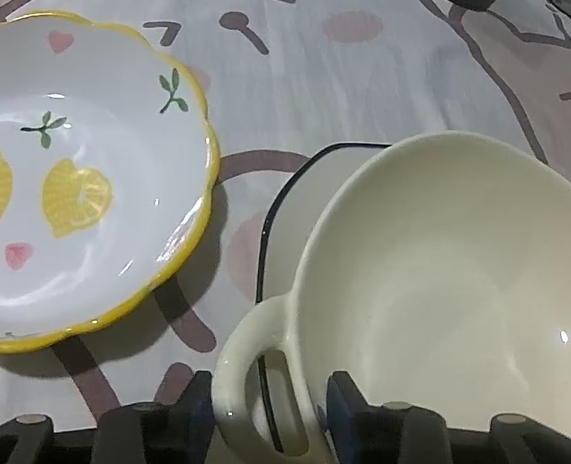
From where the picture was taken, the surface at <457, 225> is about 8.2 in away.
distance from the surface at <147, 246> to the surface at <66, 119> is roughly 3.0 in
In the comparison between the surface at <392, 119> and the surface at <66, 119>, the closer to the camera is the surface at <66, 119>.
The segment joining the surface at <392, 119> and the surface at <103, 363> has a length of 8.0 in.
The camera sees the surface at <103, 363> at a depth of 7.3 in.
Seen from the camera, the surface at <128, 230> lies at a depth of 8.0 in.
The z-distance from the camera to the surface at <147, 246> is 7.7 in.
